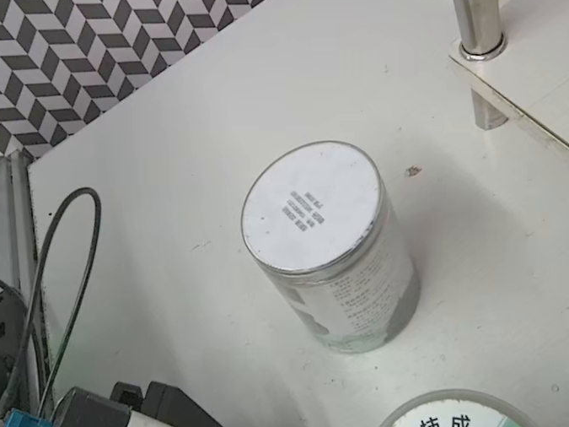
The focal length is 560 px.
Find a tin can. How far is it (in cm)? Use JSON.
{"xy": [319, 226], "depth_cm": 29.8}
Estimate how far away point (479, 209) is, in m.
0.375
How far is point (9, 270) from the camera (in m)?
0.527
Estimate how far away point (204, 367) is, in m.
0.390
